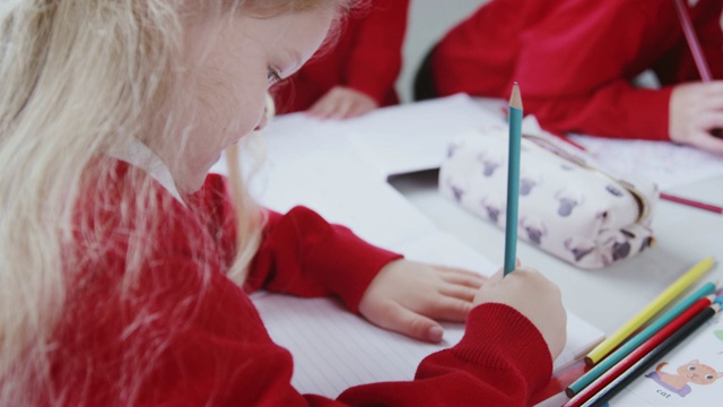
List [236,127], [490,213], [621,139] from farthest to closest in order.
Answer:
1. [621,139]
2. [490,213]
3. [236,127]

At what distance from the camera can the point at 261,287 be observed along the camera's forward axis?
56 centimetres

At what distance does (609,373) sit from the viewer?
0.43 metres

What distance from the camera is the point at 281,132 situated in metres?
0.82

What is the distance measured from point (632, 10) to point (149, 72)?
649mm

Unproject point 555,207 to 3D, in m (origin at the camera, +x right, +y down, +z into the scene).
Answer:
(0.16, 0.00, 0.57)

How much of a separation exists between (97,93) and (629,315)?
40 cm

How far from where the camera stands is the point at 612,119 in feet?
2.61

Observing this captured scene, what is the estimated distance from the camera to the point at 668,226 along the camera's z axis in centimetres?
62

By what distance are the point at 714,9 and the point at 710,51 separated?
6cm

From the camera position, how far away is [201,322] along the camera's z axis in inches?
13.1

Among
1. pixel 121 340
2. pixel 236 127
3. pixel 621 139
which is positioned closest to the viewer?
pixel 121 340

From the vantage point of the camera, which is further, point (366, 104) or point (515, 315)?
point (366, 104)

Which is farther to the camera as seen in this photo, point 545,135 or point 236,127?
point 545,135

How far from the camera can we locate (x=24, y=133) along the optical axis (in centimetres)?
32

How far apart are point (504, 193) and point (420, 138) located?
19 centimetres

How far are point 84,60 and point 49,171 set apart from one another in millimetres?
55

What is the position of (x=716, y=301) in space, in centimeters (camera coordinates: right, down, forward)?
(26, 7, 50)

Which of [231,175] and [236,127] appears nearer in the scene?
[236,127]

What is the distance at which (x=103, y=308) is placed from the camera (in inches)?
12.4

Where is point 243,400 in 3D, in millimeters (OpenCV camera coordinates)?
(-59, 98, 339)

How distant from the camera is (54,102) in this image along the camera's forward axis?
0.32 meters

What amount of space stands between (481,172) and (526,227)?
77 millimetres
